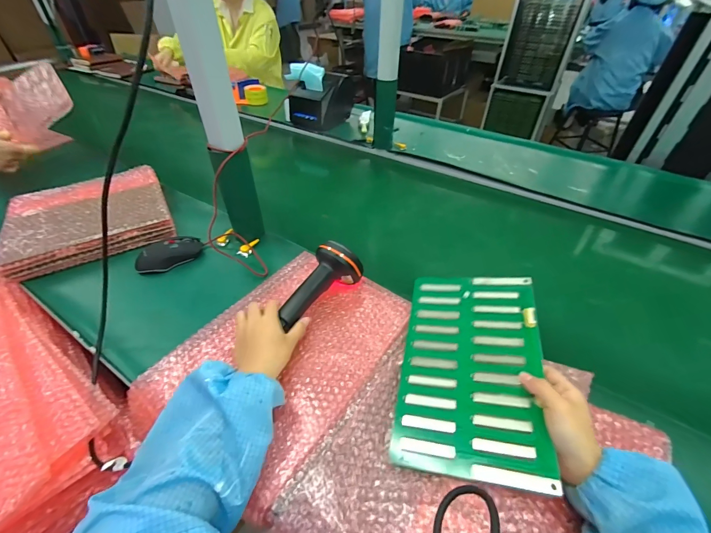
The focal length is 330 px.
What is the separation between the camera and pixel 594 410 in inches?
16.22

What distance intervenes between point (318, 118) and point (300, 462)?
1039 millimetres

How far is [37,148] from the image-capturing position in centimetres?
86.4

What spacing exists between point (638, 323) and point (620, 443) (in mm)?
259

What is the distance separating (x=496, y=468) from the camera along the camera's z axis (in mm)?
340

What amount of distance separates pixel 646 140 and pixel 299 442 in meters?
1.246

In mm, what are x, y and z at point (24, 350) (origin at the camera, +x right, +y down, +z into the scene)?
(-466, 118, 462)

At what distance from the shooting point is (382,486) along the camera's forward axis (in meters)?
0.351

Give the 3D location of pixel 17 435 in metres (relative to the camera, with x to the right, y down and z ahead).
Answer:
(-0.390, 0.195, 0.379)

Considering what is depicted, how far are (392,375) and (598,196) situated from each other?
3.352 feet

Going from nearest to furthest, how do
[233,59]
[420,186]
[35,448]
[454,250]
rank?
[35,448] → [454,250] → [420,186] → [233,59]

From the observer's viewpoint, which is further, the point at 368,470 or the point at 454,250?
the point at 454,250

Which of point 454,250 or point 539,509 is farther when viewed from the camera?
point 454,250

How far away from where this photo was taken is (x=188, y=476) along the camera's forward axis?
1.013 feet

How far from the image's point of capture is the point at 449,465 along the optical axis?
1.156 feet

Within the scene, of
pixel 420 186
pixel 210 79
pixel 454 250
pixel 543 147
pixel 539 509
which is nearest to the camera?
pixel 539 509

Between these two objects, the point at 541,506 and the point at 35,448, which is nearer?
the point at 541,506

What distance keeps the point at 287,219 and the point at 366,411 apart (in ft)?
1.467

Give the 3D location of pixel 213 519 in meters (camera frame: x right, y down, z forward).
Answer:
(-0.136, 0.243, 0.314)

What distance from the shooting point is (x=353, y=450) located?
376 mm

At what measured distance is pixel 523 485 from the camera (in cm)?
32.6

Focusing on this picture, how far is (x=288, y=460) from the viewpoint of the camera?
14.56 inches

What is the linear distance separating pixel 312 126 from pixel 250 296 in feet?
2.663
